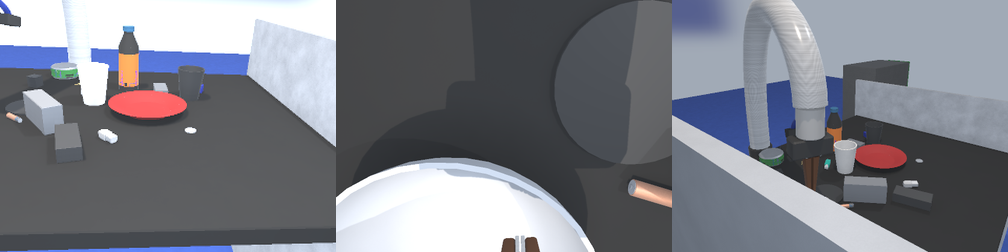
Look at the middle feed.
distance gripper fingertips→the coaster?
0.112 m

